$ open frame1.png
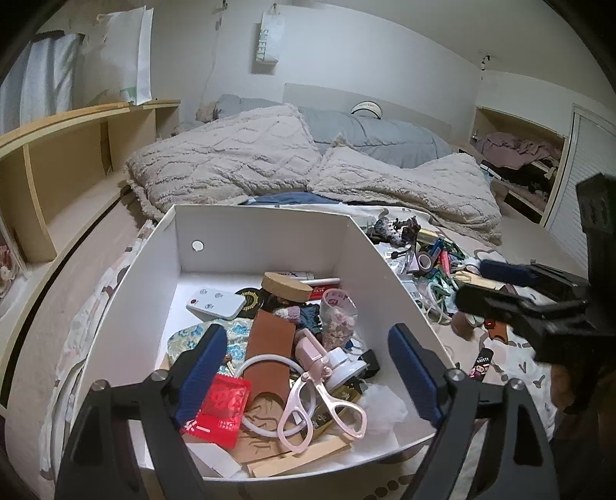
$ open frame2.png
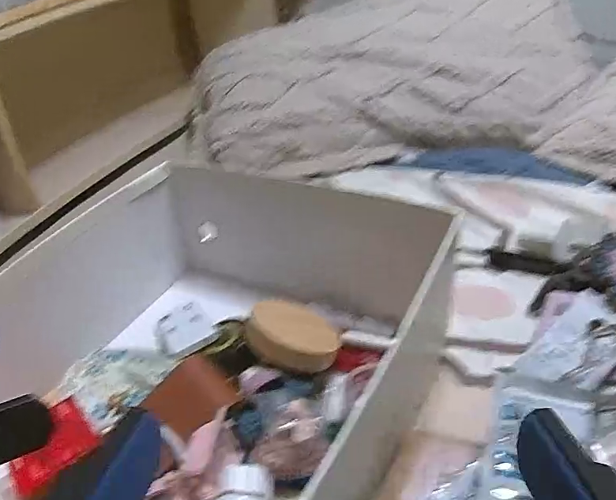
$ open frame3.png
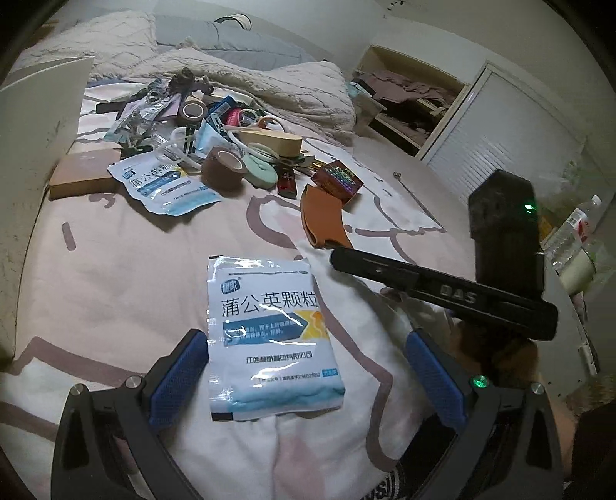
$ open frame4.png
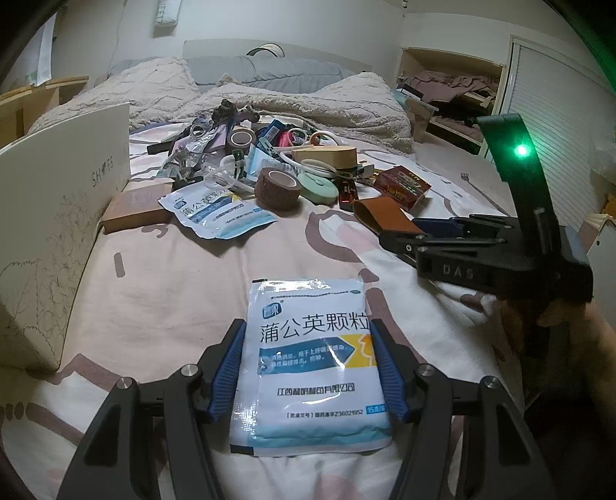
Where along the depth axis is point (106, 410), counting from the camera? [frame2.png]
11.4 inches
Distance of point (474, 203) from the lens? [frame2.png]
19.7 inches
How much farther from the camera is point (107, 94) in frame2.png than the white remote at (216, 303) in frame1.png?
26.3 inches
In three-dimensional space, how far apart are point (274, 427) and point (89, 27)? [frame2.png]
36.9 inches
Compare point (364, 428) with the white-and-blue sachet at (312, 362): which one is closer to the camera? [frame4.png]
point (364, 428)
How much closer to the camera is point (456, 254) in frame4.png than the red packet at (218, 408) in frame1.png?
1.3 inches
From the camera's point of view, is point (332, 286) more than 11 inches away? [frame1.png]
yes
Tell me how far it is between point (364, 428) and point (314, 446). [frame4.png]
0.8 inches
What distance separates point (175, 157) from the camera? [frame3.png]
7.6 inches
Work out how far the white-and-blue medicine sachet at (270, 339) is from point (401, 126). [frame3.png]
61.9 inches
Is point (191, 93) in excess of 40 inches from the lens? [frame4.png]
no
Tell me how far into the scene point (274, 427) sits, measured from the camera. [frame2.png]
10.1 inches
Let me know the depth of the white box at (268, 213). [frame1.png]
12.7 inches
